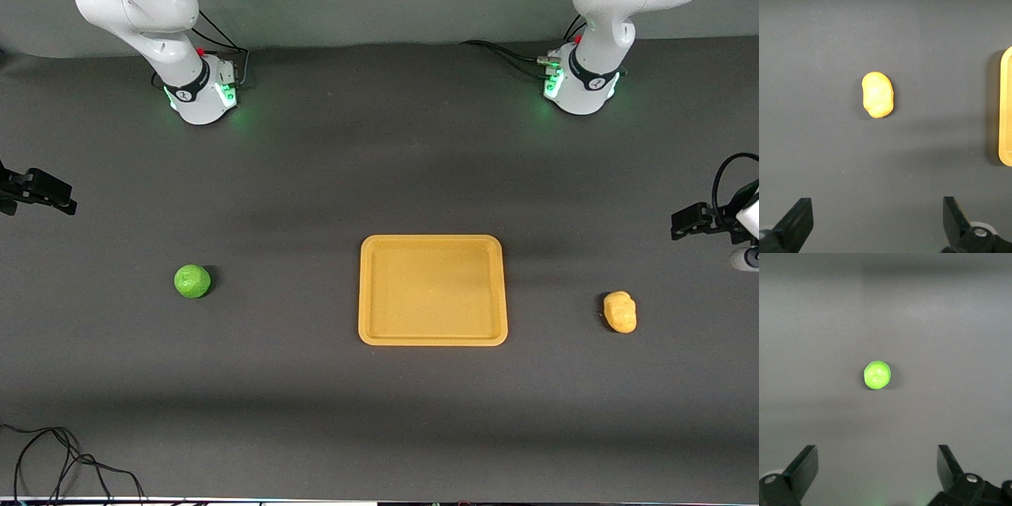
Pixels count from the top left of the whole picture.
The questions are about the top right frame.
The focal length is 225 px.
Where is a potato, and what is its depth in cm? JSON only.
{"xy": [876, 95], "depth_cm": 43.9}
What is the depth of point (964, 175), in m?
0.536
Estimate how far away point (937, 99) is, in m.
0.492
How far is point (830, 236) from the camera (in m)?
0.570
